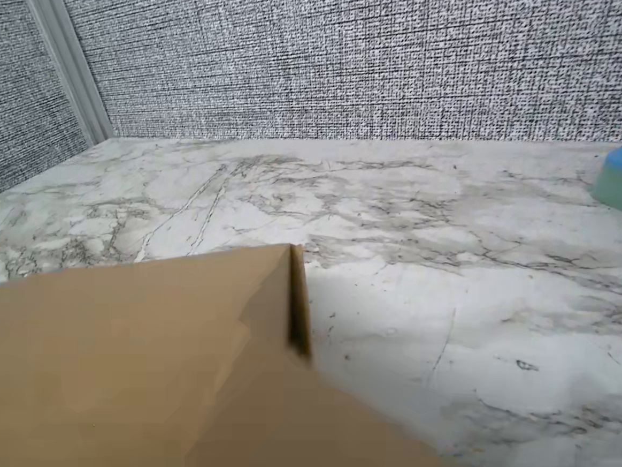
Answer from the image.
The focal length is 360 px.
Input: Is point (505, 370) nearer the camera than point (479, 443) is?
Output: Nope
